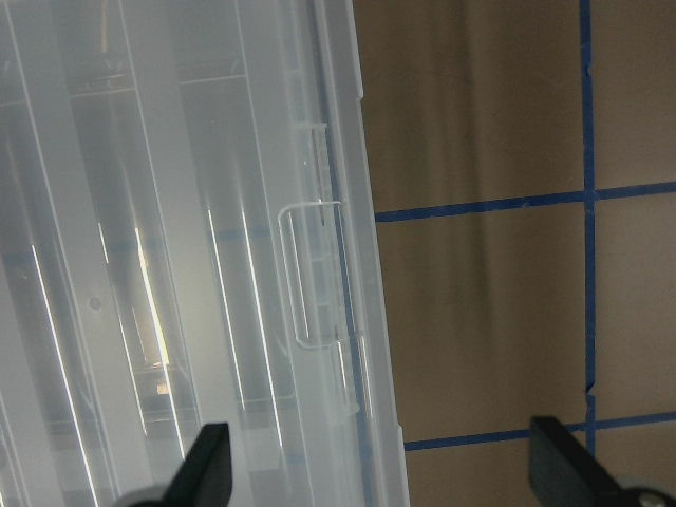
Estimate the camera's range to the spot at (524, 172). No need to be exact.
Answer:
Roughly 0.46 metres from the viewpoint.
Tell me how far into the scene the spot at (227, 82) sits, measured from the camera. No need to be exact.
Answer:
I'd say 0.38 metres.
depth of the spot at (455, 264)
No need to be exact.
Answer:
Approximately 0.48 metres.
